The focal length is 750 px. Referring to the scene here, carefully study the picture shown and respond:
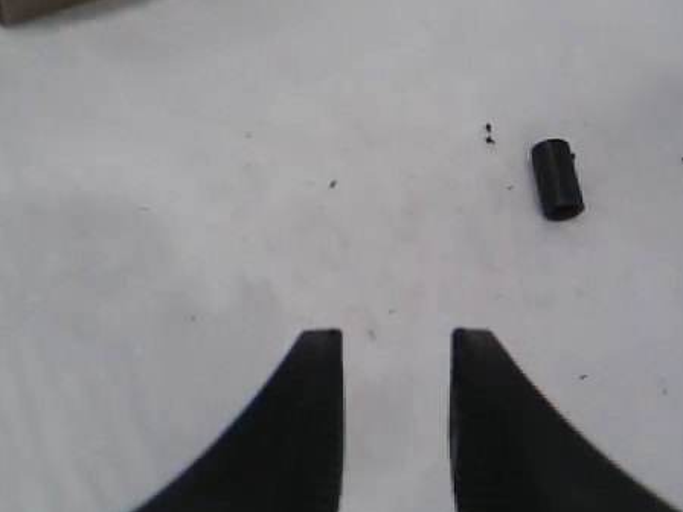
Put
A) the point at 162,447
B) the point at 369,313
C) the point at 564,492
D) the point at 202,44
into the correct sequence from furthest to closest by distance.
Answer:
the point at 202,44 > the point at 369,313 > the point at 162,447 > the point at 564,492

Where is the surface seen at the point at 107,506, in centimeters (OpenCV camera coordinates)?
(-7.0, 7.4, 24.1)

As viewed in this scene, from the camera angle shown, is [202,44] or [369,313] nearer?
[369,313]

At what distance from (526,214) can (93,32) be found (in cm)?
19.7

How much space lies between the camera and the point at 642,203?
341 millimetres

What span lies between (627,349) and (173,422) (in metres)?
0.179

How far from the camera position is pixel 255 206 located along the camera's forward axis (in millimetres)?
294

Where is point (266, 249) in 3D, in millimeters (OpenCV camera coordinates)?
(-28, -3, 287)

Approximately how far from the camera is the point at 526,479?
0.253 feet

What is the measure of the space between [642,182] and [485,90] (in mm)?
86

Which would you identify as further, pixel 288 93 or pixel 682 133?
pixel 682 133

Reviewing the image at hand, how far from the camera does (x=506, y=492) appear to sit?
0.254 feet

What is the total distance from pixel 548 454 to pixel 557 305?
23.5 centimetres

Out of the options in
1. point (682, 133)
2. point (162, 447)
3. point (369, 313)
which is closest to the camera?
point (162, 447)

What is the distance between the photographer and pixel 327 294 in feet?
0.936

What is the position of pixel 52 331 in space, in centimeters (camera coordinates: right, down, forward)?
(-9.4, 2.4, 25.8)

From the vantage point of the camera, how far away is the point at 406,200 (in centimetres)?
31.2

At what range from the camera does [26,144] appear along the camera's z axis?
28.2 cm

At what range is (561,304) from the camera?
308 millimetres

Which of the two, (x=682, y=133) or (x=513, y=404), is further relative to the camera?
(x=682, y=133)

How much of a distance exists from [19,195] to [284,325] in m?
0.103

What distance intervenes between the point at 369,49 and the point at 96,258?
15.5cm

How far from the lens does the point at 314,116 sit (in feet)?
1.046
